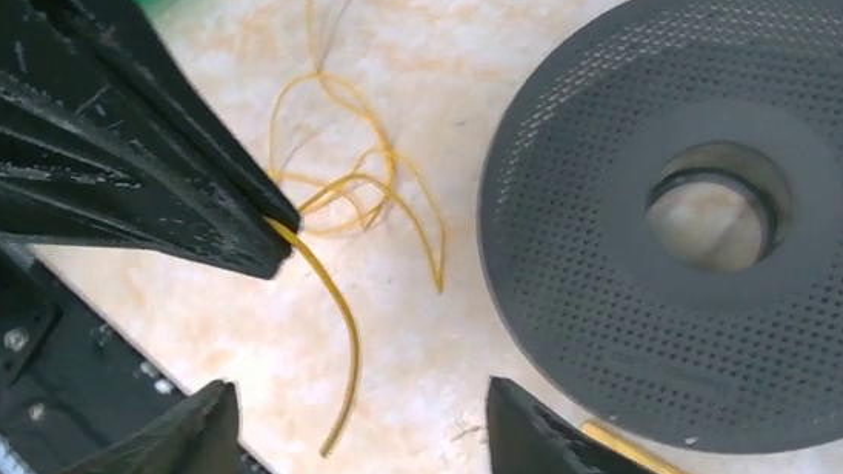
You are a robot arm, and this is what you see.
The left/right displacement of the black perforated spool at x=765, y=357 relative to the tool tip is 16 cm right.
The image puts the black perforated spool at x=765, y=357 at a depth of 26 cm.
